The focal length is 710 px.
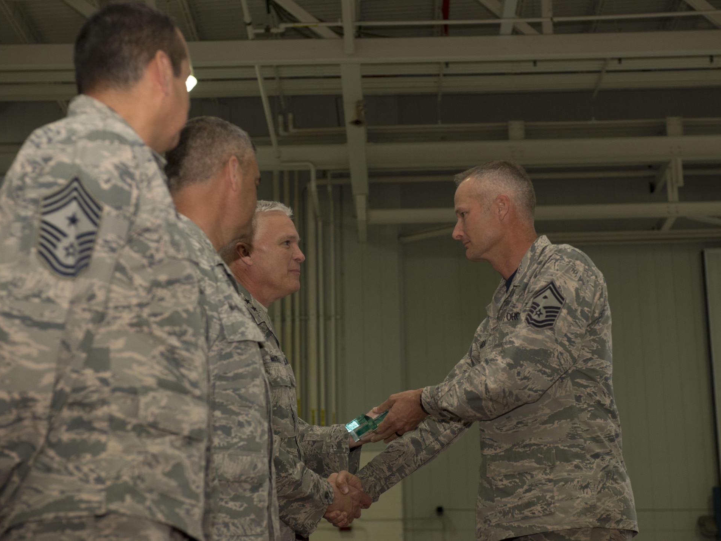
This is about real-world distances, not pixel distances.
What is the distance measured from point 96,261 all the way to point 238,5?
5.35 meters

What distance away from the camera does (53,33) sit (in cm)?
625

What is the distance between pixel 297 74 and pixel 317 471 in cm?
363

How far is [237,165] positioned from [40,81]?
14.2 feet

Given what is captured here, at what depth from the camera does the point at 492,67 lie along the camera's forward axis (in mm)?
5716

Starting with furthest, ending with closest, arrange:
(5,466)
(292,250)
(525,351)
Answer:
(292,250) > (525,351) > (5,466)

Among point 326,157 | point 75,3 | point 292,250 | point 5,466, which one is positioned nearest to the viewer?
point 5,466

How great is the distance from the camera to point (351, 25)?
483 cm

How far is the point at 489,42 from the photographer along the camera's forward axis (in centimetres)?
510

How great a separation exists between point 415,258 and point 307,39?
112 inches

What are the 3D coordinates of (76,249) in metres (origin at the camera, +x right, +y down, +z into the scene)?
(-0.47, -0.03, 1.17)

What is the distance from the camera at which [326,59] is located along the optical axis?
201 inches

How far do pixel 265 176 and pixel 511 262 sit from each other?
5024 millimetres

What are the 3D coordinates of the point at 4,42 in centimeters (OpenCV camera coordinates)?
(-316, -202, 633)

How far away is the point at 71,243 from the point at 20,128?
689 cm

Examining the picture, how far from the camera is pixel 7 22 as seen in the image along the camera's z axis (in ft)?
19.8

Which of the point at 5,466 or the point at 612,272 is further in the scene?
the point at 612,272

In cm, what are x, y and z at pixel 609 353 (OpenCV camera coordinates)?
(90, 30, 256)

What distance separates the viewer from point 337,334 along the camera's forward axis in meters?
7.23

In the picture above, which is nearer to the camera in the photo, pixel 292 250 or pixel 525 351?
pixel 525 351

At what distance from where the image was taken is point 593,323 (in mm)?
2547

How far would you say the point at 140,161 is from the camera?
1.30 meters
